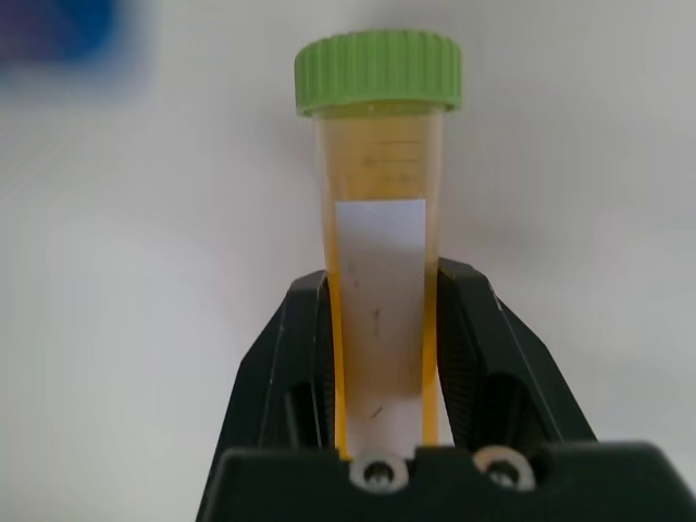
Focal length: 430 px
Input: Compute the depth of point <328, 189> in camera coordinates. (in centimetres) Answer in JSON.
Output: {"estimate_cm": 8.5}
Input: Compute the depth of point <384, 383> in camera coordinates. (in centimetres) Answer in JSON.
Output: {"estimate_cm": 9.0}
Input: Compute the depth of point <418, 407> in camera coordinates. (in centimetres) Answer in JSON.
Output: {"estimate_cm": 9.4}
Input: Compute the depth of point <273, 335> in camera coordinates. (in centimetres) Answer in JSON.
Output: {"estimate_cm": 7.4}
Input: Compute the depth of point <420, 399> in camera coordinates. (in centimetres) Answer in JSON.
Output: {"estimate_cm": 9.4}
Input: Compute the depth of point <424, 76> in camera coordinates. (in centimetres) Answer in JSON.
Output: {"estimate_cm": 7.5}
